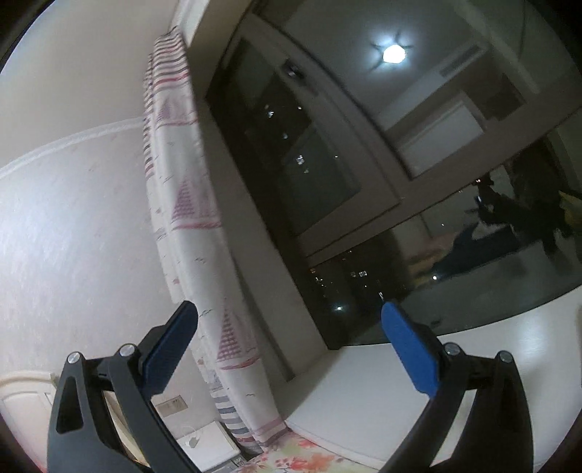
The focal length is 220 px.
Tell me which of the spot at pixel column 372, row 151 and the spot at pixel column 348, row 374 sits nearer to the lens.
the spot at pixel column 372, row 151

For this image, determine the depth of the spot at pixel column 395, row 388. Report lengths in mm. Roughly is fine.
Maybe 433 mm.

Give the pixel coordinates of the patterned curtain. If something is missing from the image, reply "null".
column 189, row 218

Find the white sill and give the pixel. If something is missing from the image, reply "null".
column 363, row 393

